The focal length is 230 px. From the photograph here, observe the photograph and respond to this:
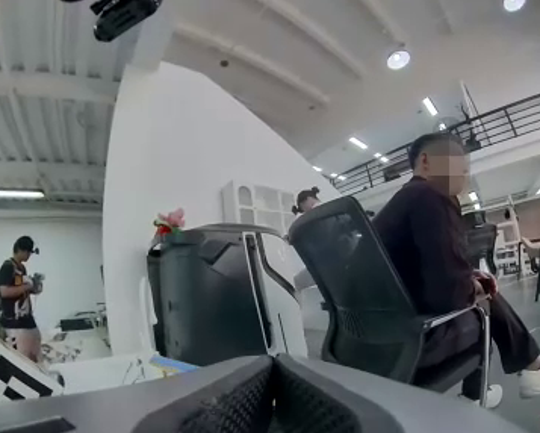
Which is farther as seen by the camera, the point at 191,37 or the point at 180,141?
the point at 191,37

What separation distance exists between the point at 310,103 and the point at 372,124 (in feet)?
6.525

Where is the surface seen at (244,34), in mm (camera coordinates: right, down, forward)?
(-598, -4232, 4641)

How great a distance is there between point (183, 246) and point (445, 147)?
1.135 m

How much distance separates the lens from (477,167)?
4.059 meters

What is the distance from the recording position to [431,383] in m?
0.464

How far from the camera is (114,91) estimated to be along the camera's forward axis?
1723 millimetres

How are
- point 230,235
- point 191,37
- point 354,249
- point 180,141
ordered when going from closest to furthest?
point 354,249 → point 230,235 → point 180,141 → point 191,37

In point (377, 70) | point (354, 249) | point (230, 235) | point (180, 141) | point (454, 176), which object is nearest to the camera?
point (354, 249)

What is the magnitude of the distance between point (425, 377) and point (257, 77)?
21.631ft

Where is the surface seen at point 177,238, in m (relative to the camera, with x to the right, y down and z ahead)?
(-0.428, 0.097, 1.019)

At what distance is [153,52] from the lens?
136.7 centimetres

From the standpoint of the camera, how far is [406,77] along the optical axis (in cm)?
540.5

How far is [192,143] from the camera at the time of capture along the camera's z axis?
264.8 centimetres

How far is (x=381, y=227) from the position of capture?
65.5 centimetres

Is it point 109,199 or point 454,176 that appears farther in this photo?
point 109,199

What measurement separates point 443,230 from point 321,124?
24.968 feet

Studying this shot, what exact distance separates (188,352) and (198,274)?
358mm

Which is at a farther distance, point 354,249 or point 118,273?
point 118,273

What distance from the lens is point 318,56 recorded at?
550.6cm

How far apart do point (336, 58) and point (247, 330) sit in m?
6.922

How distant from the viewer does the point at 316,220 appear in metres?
0.662

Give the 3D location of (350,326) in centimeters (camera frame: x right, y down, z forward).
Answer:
(29.6, 40.0, 75.7)
